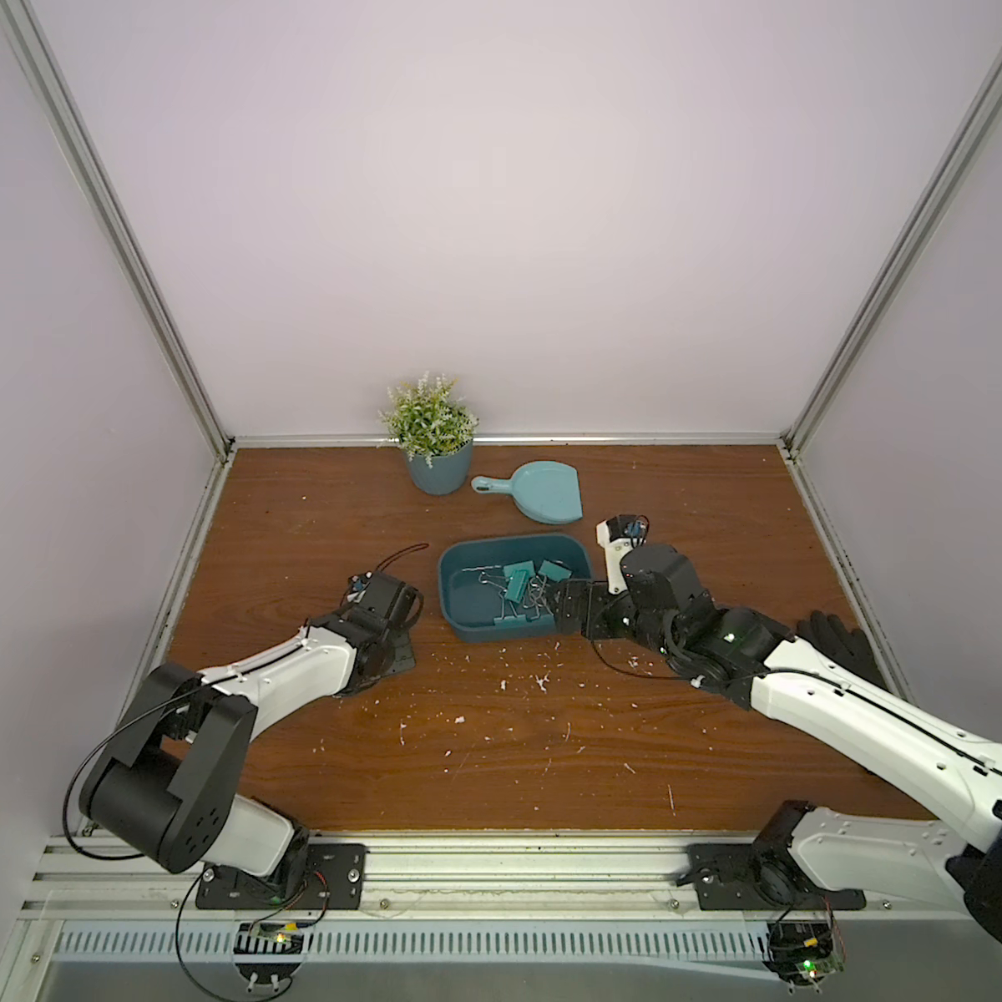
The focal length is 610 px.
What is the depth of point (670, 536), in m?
1.087
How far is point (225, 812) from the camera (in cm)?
47.5
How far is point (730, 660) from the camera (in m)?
0.543
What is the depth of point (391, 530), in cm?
109.1
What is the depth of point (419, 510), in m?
1.143
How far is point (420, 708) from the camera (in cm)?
88.7
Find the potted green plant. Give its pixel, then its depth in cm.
(427, 417), 102.9 cm
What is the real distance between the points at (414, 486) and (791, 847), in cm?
78.8
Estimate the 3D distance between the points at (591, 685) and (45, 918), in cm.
75.1
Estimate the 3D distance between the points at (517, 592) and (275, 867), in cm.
50.2
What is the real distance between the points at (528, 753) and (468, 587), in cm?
29.0
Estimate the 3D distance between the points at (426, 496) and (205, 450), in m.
0.482
